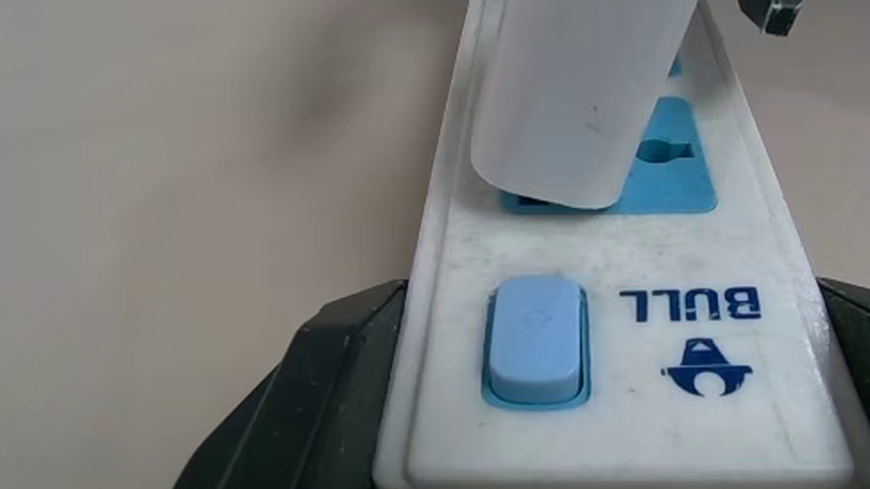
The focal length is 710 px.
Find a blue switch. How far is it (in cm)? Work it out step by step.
Position in the image: (536, 368)
Edges: (487, 342), (584, 342)
Size in the image = 584 − 487 = 97 px
True size ≈ 1.2 cm
Depth = focal length × true size / size in the image = 710 × 1.2 / 97 = 8.8 cm
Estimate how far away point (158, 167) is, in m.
0.17
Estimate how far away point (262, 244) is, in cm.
14.7
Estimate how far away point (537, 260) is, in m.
0.10
